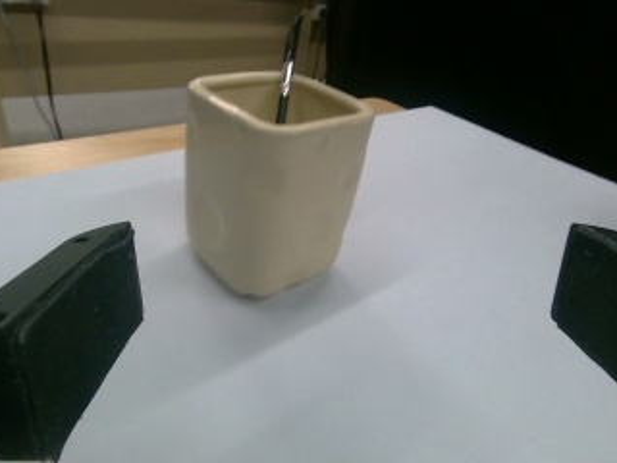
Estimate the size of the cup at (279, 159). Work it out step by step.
Actual span ≈ 13.3 cm
Edge pixels: (279, 72), (279, 290)
Span in pixels = 290 − 72 = 218 px
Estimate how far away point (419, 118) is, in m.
0.58
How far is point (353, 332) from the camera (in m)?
0.24
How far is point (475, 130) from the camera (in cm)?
56.8
